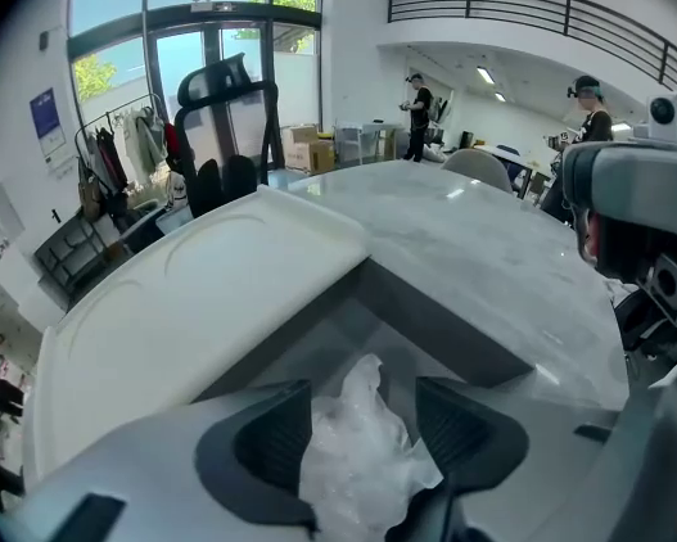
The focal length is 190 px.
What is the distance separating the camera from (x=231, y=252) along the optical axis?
12.4 cm

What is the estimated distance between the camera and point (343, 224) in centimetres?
13.4

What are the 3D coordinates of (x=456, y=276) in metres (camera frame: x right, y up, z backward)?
(0.135, -0.005, -0.197)

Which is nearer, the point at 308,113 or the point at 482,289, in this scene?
the point at 482,289

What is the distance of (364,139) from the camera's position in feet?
10.870

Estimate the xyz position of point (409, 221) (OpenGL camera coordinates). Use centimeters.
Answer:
(11.0, 8.0, -28.9)

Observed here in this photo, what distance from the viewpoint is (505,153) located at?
1.373 metres

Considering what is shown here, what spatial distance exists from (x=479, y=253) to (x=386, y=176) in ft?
1.077

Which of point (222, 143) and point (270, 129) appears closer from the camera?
point (270, 129)

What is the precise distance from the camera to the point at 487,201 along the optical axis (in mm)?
376

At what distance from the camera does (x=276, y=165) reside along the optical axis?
3053 millimetres

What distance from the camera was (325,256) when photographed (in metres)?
0.116

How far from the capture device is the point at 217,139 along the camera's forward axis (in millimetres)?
2423

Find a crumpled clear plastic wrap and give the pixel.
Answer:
[352, 474]

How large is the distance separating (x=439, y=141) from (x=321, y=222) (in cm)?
662.0

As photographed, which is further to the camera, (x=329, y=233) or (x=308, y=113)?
(x=308, y=113)

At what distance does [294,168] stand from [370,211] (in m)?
3.160

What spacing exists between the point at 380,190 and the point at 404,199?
2.29 inches
